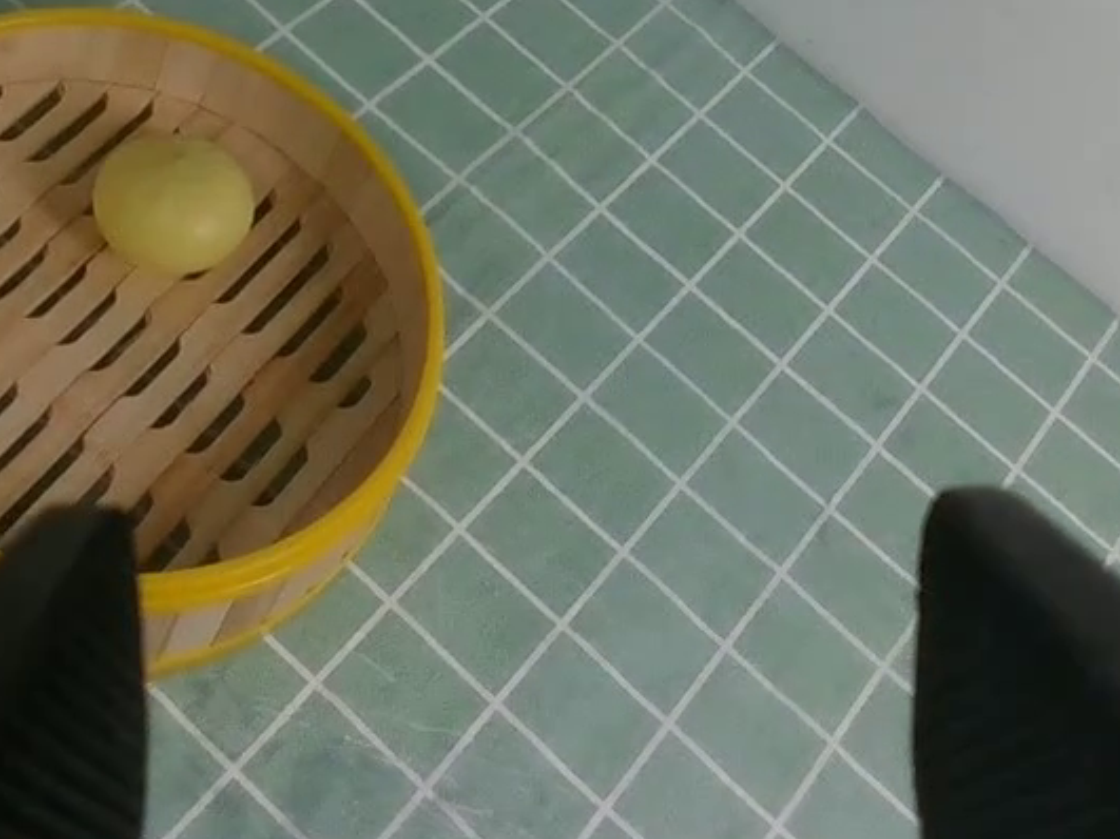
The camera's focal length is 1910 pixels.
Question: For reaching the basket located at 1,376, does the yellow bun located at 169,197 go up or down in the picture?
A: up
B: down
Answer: B: down

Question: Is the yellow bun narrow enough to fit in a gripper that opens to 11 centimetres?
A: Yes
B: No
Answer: A: Yes

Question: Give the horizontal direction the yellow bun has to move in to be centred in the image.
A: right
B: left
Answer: A: right

